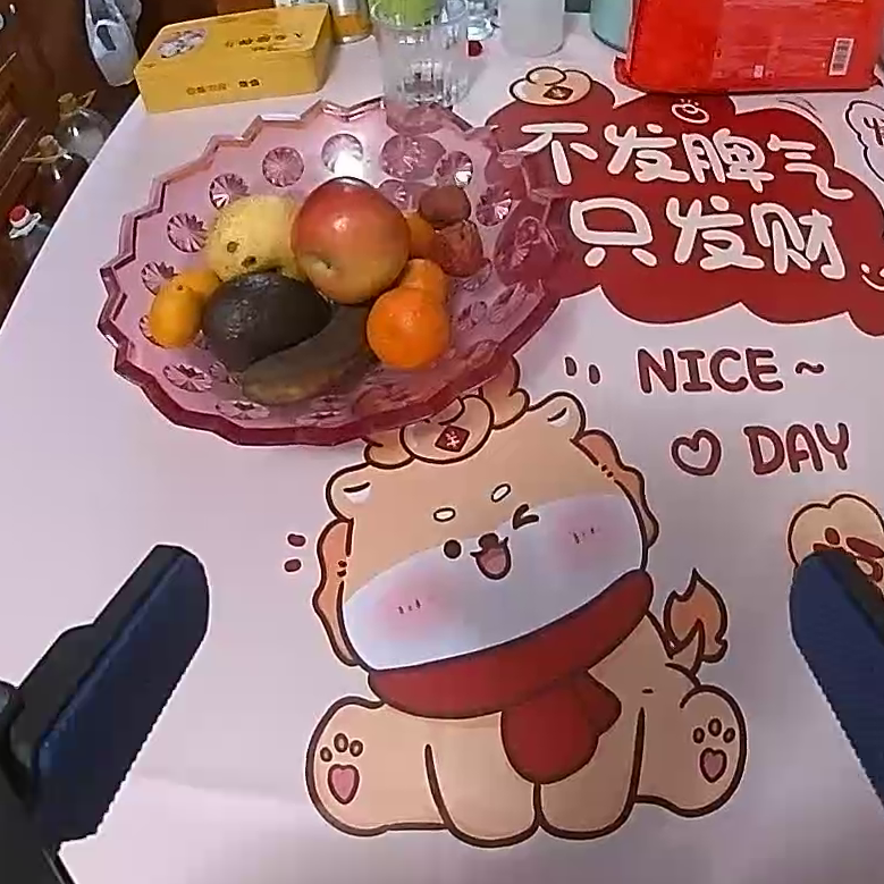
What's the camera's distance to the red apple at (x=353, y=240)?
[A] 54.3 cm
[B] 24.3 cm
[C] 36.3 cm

C

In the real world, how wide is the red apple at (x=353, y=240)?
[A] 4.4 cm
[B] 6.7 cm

B

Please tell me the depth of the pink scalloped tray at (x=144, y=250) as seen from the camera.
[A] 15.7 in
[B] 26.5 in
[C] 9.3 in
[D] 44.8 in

A

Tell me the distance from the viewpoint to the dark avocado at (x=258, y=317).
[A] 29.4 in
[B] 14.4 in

B

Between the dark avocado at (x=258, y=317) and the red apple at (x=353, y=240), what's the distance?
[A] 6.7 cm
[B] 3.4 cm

A

